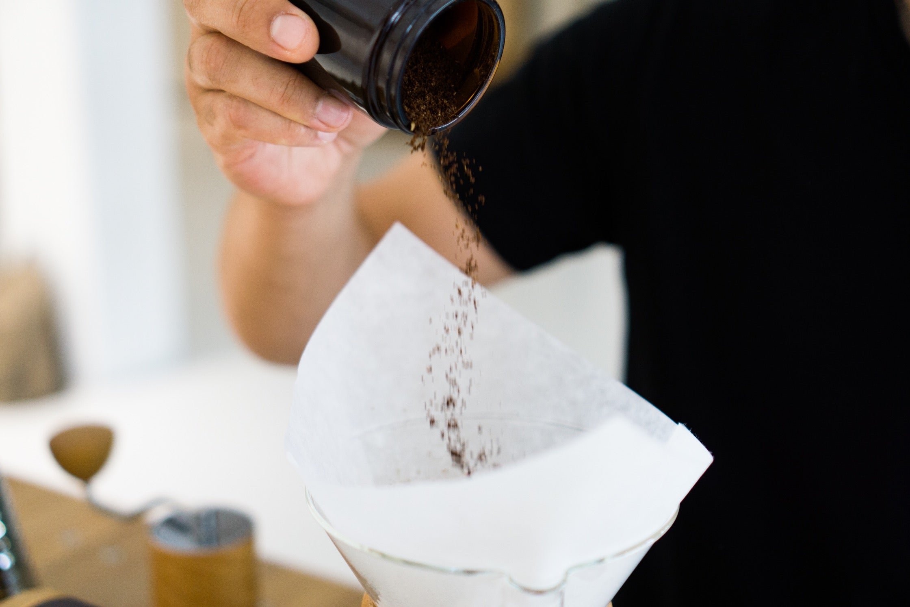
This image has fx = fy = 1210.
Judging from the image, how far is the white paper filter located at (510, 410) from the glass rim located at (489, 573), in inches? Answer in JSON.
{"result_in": 4.2}

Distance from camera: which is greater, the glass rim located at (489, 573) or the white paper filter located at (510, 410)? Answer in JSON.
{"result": "white paper filter"}

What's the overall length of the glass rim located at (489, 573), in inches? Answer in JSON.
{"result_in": 4.4}

